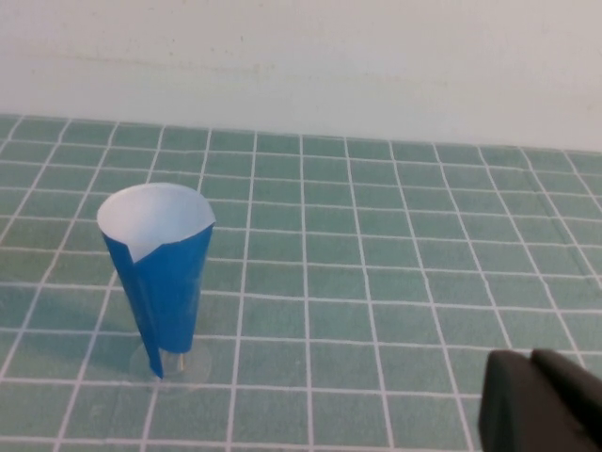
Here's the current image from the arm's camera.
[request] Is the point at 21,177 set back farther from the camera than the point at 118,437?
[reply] yes
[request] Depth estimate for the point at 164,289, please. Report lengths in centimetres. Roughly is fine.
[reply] roughly 28 cm
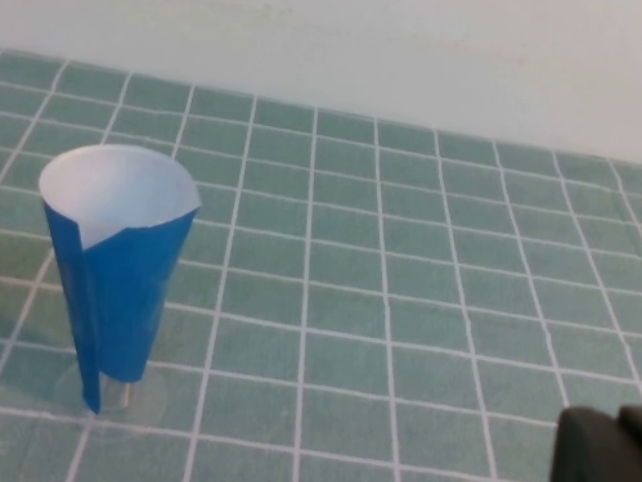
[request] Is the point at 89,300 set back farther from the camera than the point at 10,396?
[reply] no
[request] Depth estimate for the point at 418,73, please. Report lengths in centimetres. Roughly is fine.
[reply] roughly 55 cm
